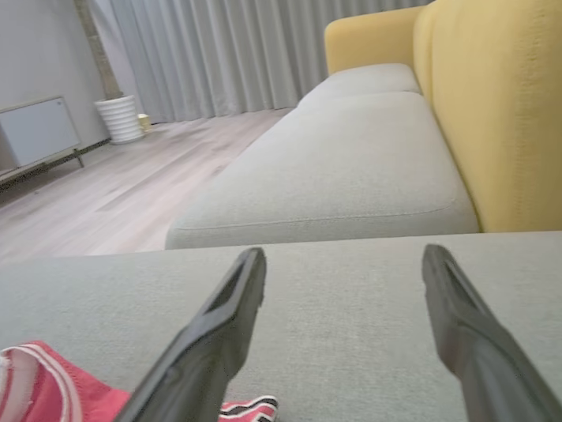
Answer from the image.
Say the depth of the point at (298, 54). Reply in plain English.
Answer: The z-distance from the camera to the point at (298, 54) is 369.6 cm.
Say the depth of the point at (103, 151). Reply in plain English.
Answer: The z-distance from the camera to the point at (103, 151) is 341.7 cm.
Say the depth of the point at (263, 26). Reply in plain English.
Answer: The z-distance from the camera to the point at (263, 26) is 367.2 cm.
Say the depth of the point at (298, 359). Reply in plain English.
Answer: The z-distance from the camera to the point at (298, 359) is 29.5 cm.
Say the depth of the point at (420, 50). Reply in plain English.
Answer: The z-distance from the camera to the point at (420, 50) is 179.2 cm.
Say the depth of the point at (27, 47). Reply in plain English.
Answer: The z-distance from the camera to the point at (27, 47) is 301.4 cm.
